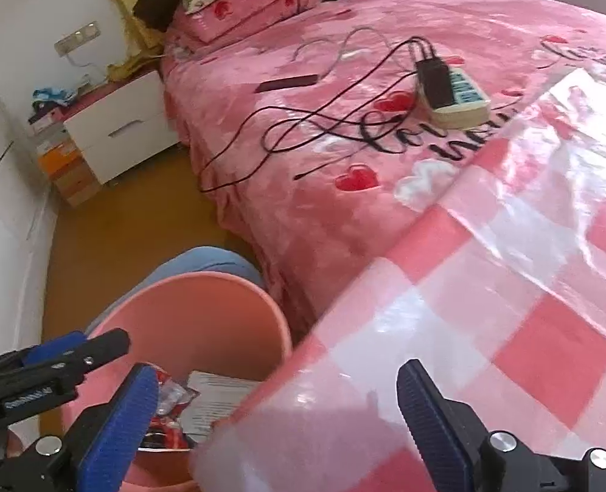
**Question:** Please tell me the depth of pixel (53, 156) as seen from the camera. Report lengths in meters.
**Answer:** 1.501

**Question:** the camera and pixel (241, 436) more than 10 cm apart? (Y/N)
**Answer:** Y

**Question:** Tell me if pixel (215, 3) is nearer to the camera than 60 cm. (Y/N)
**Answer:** N

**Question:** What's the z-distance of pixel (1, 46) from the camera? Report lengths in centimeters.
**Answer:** 126.8

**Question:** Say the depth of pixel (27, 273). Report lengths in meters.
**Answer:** 1.203

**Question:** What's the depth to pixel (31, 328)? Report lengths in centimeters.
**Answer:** 106.5

